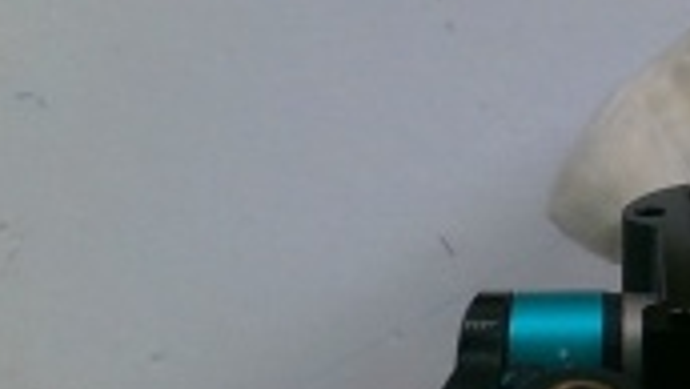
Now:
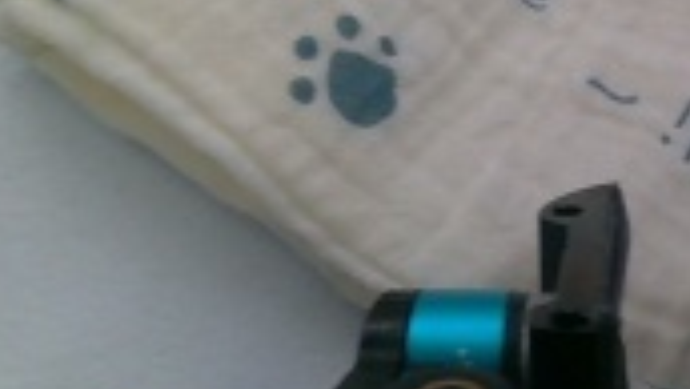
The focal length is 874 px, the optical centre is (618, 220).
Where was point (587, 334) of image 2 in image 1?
on the gripper
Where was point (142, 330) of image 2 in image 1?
out of view
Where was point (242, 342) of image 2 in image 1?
out of view
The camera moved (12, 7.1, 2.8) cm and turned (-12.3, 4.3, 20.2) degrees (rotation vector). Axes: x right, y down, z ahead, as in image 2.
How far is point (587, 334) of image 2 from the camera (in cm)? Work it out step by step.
Same point in image 1: it moves with the camera, so can't triangulate
Depth: about 7.2 cm
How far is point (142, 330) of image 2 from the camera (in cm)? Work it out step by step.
Same point in image 1: out of view, so can't triangulate
Depth: about 11.2 cm
